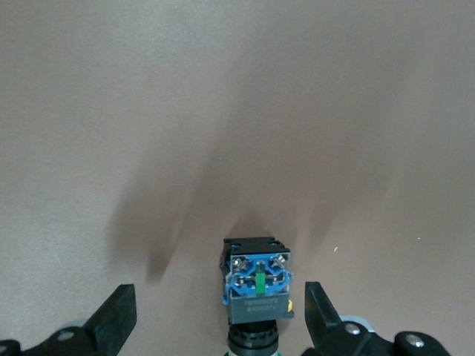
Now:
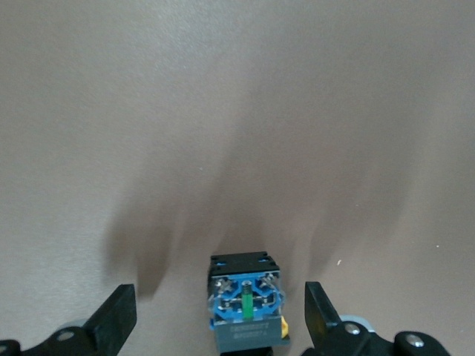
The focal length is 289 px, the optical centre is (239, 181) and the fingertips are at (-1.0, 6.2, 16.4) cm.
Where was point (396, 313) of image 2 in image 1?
[381, 296]
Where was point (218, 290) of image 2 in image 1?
[235, 268]
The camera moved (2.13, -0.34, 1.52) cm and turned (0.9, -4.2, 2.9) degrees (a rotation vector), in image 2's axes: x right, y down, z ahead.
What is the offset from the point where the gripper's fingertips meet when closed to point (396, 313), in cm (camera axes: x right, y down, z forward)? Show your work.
In image 1: (381, 296)
Lens distortion: small
Without the rotation = (381, 296) rotated by (-0.9, 4.2, -2.9) degrees = (415, 298)
Shift in x = 415 - 396 = 19 px
Pixels from centre = 415 - 239 = 176 px
Depth = (focal length * move right - pixels from centre * move ahead) / shift = (289 * 2.13 - 176 * 1.52) / 19 = (615.57 - 267.52) / 19 = 348.05 / 19 = 18.3 cm
Right of the camera ≈ 10.1 cm
Down from the camera ≈ 8.5 cm
From the fingertips = (right, down, depth) - fingertips = (10.1, 8.5, 18.3) - (-1.0, 6.2, 16.4) = (11.1, 2.3, 1.9) cm
If I closed now, would that point be between the fingertips? no
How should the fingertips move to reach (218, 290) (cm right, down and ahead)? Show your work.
In image 1: (235, 268)
Lens distortion: small
Without the rotation = (235, 268) rotated by (-0.9, 4.2, -2.9) degrees = (261, 273)
Shift in x = 261 - 218 = 43 px
Pixels from centre = 261 - 239 = 22 px
Depth = (focal length * move right - pixels from centre * move ahead) / shift = (289 * 2.13 - 22 * 1.52) / 43 = (615.57 - 33.44) / 43 = 582.13 / 43 = 13.5 cm
Right of the camera = (x - centre x) * depth / focal length = (218 - 239) * 13.5 / 289 = -1.0 cm
Down from the camera = (y - centre y) * depth / focal length = (290 - 181) * 13.5 / 289 = 5.1 cm
From the fingertips = (right, down, depth) - fingertips = (-1.0, 5.1, 13.5) - (-1.0, 6.2, 16.4) = (0.0, -1.1, -2.9) cm
If I closed now, would that point be between the fingertips? maybe
